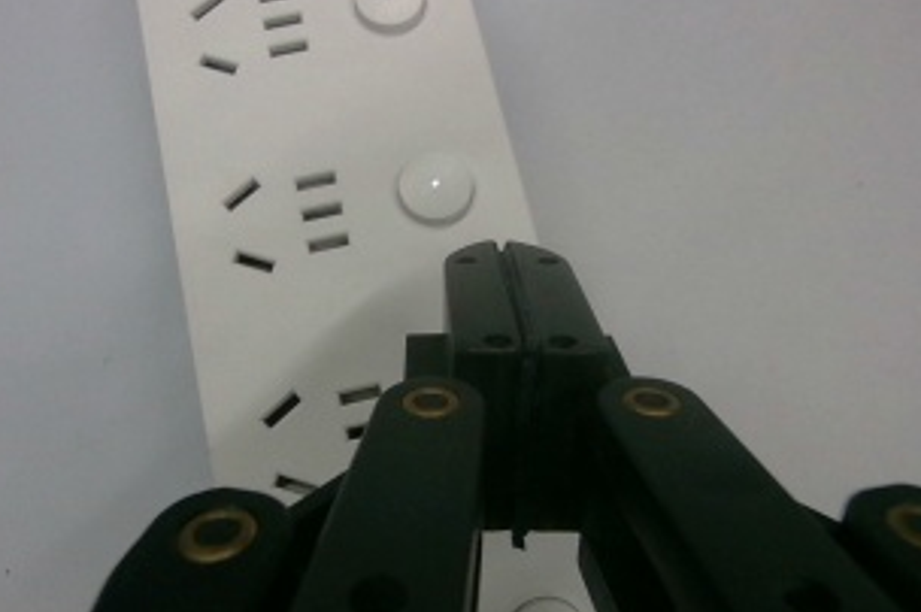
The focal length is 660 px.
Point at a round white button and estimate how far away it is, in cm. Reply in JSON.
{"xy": [434, 183], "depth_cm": 13.1}
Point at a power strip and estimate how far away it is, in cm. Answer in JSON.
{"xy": [334, 149], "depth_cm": 13.3}
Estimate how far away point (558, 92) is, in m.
0.169
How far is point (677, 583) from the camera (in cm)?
5.7
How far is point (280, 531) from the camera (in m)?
0.061
